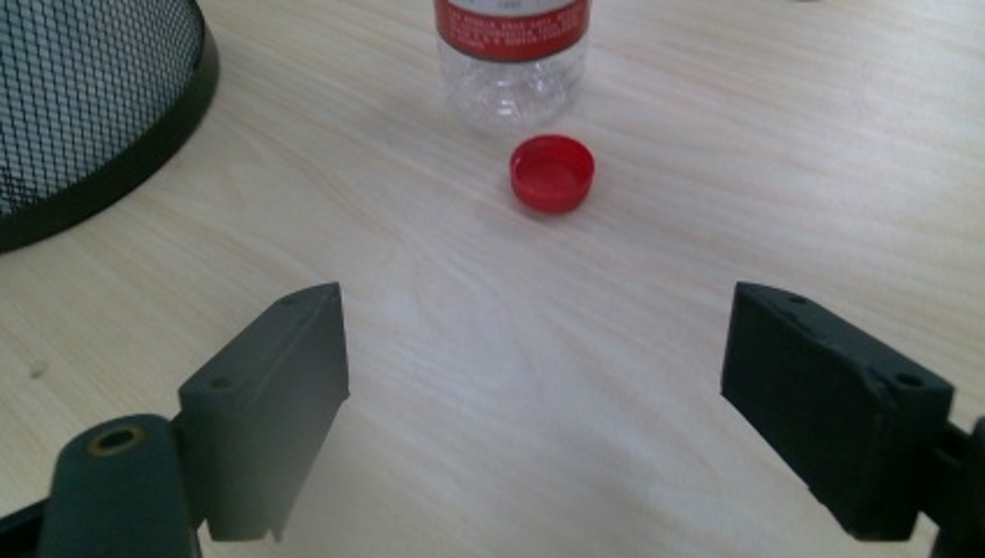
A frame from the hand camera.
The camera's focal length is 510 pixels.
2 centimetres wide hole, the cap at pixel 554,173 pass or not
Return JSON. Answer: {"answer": false}
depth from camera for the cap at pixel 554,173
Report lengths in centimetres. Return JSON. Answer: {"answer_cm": 20.6}
